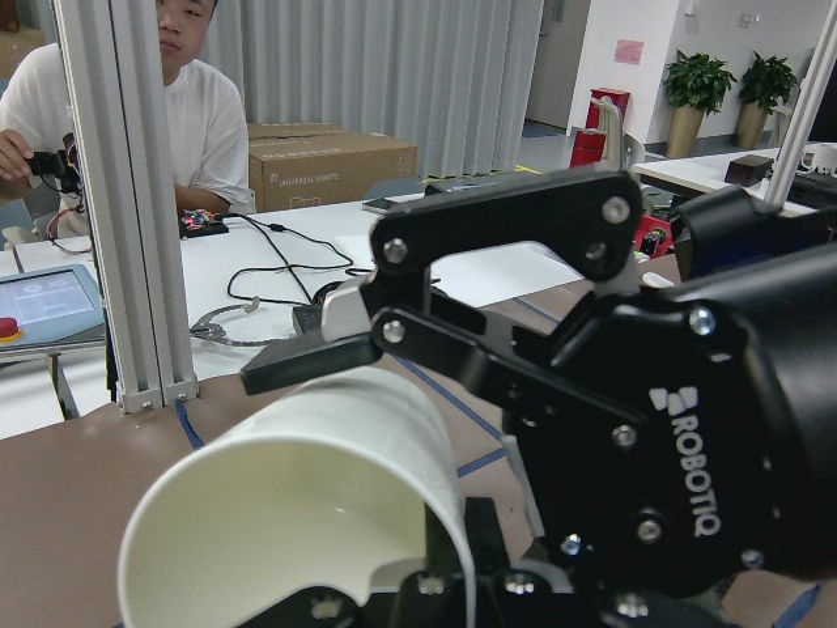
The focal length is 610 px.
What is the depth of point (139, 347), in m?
0.53
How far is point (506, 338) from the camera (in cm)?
15.5
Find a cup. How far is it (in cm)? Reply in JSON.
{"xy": [309, 496], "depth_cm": 20.1}
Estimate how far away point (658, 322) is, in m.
0.14
